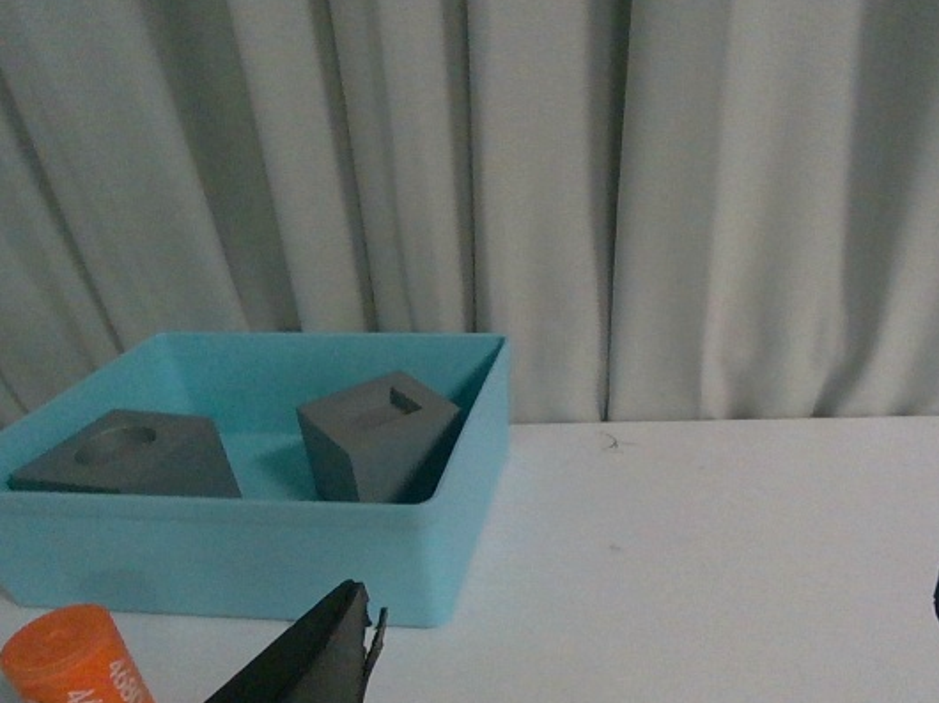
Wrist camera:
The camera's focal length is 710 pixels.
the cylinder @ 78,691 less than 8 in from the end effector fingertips No.
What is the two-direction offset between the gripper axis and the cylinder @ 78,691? Left 9.5 in; down 8.1 in.
